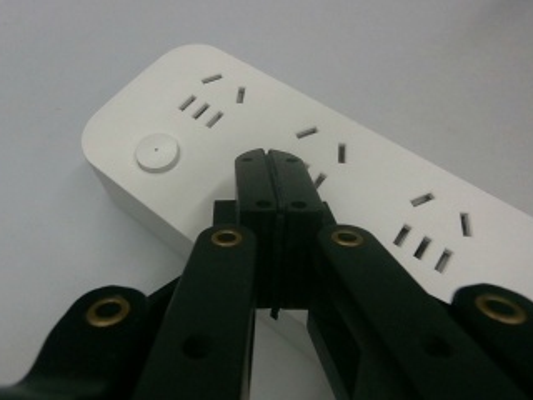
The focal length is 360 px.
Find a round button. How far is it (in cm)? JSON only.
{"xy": [157, 149], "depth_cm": 12.0}
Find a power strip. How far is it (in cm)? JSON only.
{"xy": [204, 110], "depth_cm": 13.2}
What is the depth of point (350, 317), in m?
0.061
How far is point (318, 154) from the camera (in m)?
0.120
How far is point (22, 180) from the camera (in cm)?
15.5
